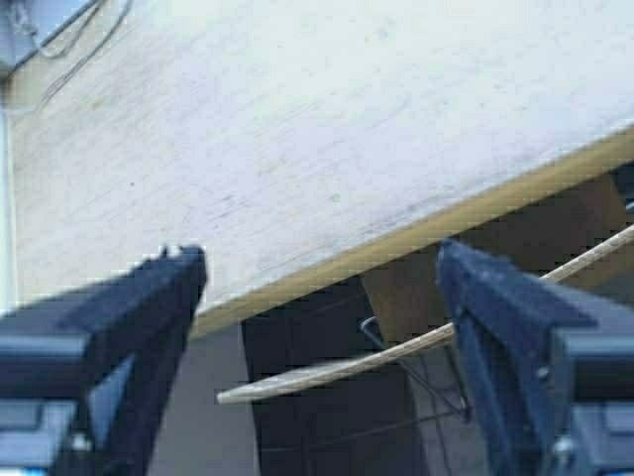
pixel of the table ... (347, 130)
